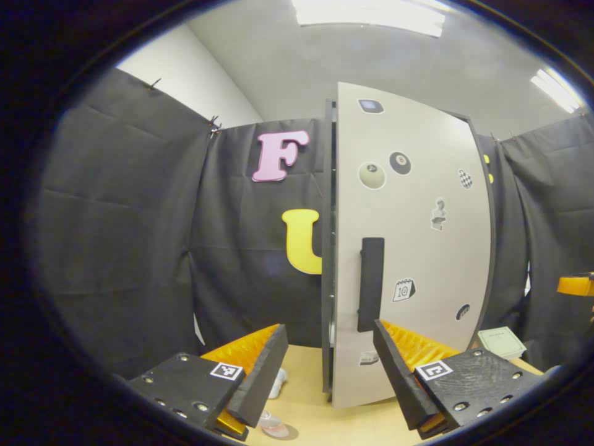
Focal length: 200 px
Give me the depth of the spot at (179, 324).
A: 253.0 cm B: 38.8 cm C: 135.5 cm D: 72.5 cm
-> D
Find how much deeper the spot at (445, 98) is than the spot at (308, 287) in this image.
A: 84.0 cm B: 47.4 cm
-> B
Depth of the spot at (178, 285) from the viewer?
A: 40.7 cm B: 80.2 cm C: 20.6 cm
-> B
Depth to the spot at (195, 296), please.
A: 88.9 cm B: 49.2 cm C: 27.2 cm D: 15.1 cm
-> A
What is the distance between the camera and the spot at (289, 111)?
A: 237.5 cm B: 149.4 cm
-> A
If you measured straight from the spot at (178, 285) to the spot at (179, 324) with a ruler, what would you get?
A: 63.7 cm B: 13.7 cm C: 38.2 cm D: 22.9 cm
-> D
